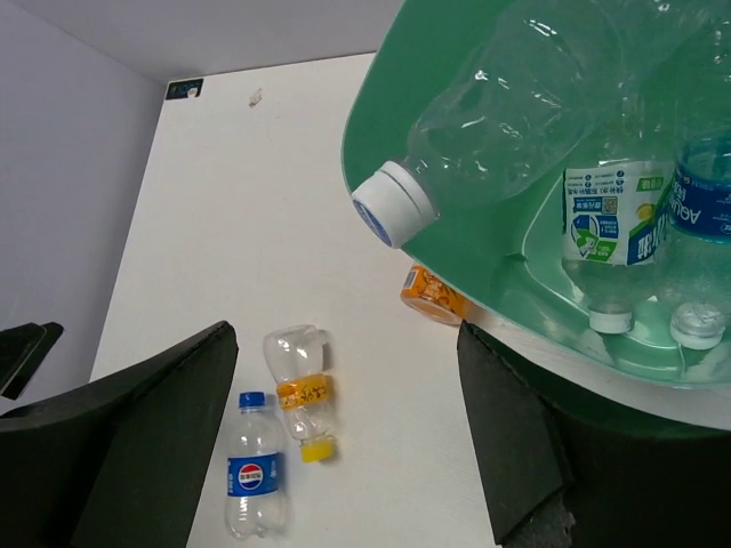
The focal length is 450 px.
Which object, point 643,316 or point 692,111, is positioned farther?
point 643,316

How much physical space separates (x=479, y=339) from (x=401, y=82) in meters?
0.158

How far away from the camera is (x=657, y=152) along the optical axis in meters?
0.279

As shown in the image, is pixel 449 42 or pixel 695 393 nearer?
pixel 449 42

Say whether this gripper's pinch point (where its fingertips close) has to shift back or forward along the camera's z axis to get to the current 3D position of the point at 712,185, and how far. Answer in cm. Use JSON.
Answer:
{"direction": "forward", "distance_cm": 9.2}

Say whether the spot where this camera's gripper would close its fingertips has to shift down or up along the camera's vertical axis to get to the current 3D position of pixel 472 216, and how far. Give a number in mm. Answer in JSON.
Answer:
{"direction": "up", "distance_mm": 65}

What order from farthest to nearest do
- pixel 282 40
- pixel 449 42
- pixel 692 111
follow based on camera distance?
pixel 282 40, pixel 692 111, pixel 449 42

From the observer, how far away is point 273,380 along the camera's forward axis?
568mm

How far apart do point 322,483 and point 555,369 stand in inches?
11.23

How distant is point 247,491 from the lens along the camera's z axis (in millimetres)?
489

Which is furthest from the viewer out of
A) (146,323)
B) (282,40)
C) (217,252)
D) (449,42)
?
(146,323)

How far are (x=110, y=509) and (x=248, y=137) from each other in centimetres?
66.9

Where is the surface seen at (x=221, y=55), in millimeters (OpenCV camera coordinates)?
(-223, -347, 683)

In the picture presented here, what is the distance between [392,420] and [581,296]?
8.79 inches

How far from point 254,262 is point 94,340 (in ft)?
1.489

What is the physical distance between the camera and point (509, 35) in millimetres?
249

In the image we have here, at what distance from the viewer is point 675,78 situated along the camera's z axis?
0.855ft

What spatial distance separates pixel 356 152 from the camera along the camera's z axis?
8.67 inches

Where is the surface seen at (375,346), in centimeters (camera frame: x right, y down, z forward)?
(1.0, 7.2, 49.3)

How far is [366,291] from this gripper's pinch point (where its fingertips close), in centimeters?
36.3

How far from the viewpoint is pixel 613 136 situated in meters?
0.296

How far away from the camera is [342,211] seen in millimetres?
552

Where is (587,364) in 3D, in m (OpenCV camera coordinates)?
(0.187, 0.071, 0.375)

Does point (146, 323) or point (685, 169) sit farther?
point (146, 323)

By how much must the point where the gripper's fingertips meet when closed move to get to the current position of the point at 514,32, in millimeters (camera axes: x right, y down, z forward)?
(90, -156, 99)

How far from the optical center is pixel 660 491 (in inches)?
2.04

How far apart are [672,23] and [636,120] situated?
0.188 ft
